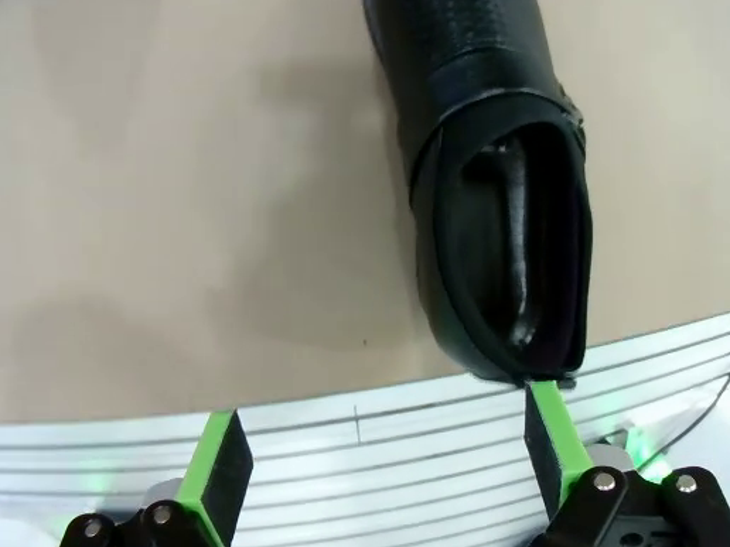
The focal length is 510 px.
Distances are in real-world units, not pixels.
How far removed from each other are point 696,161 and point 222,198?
29.6 centimetres

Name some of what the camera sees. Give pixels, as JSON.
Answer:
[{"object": "shoe", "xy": [494, 156]}]

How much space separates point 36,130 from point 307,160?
0.15 m

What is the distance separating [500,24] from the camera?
18.2 centimetres

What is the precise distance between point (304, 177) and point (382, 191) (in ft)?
0.13

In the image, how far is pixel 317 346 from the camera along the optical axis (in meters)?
0.28

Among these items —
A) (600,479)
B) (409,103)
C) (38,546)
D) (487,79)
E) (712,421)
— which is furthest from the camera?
(712,421)

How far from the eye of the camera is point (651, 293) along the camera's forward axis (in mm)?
308

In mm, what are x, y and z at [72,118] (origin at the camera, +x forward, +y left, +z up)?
(227, 151, 79)

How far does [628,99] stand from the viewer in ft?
0.87

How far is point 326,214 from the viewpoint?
26.2cm

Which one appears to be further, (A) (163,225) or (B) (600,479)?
(A) (163,225)

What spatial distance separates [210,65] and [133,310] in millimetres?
136

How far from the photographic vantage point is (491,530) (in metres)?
0.53

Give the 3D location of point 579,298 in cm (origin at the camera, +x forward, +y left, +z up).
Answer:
(20.0, -8.9, -1.1)

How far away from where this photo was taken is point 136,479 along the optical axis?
1.471 feet

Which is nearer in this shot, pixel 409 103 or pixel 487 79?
pixel 487 79

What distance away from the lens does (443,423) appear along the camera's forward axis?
0.47m
